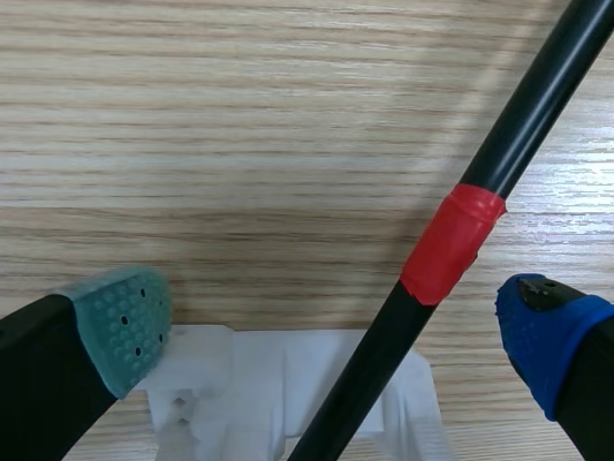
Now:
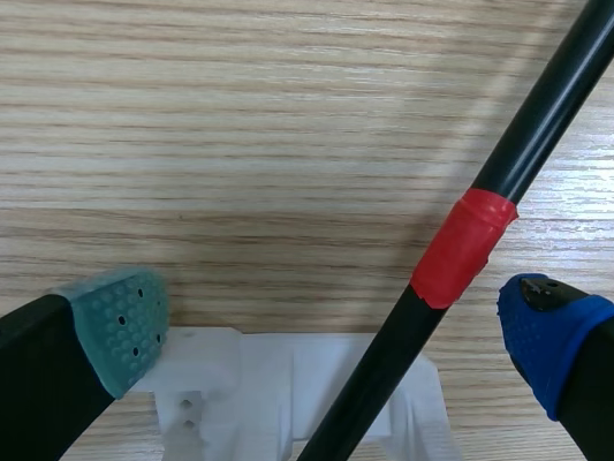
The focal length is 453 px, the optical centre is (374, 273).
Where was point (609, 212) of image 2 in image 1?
[601, 205]
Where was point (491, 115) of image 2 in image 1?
[480, 109]
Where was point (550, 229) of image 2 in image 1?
[541, 223]
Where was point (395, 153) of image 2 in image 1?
[385, 148]
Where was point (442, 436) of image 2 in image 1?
[434, 431]
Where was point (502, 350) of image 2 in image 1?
[496, 346]
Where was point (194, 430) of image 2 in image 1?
[186, 428]
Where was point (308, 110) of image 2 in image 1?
[296, 105]
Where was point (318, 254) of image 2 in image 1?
[309, 250]
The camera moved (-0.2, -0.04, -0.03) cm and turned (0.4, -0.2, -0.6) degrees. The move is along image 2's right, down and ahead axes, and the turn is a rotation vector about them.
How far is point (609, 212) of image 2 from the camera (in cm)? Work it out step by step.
Same point in image 1: (601, 205)
Lens distortion: small
Corrected for the turn = (601, 205) rotated by (-0.4, 0.2, 0.6) degrees = (603, 211)
Disparity in x = 603 − 609 = -6 px, too small to triangulate
Depth ≈ 14.6 cm
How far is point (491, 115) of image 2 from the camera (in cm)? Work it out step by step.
Same point in image 1: (480, 109)
Lens distortion: small
Corrected for the turn = (480, 109) rotated by (-0.4, 0.2, 0.6) degrees = (483, 114)
Disparity in x = 483 − 491 = -8 px, too small to triangulate
Depth ≈ 12.6 cm
